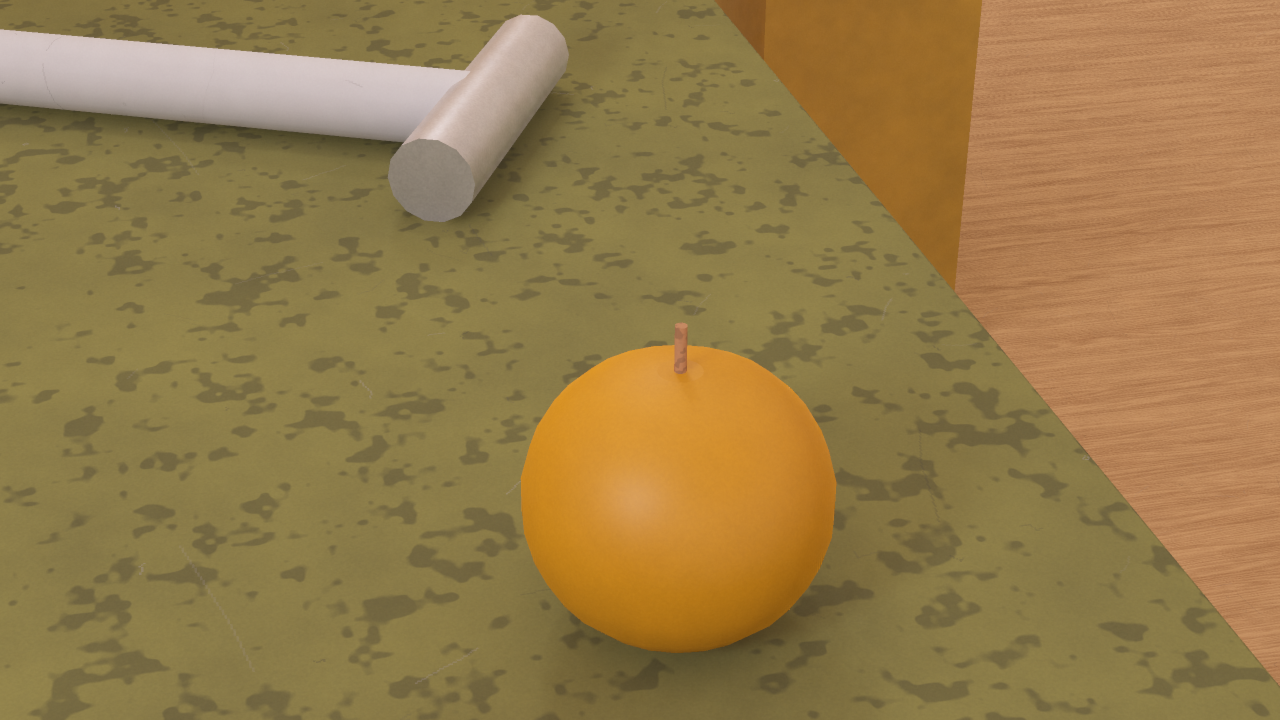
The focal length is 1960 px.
- the point at (x=370, y=392)/the hammer at (x=312, y=98) closer to camera: point at (x=370, y=392)
- proximity winner the point at (x=992, y=589) vs the point at (x=273, y=103): point at (x=992, y=589)
- est. distance the hammer at (x=312, y=98) to the point at (x=370, y=392) (mm): 160
- the point at (x=463, y=278) distance to camera (mm): 552
- the point at (x=169, y=352) distance from lens (mm): 514
- line length the point at (x=992, y=589) to the point at (x=463, y=278) (mm): 193
- measured depth of the point at (x=79, y=285) (mm): 547
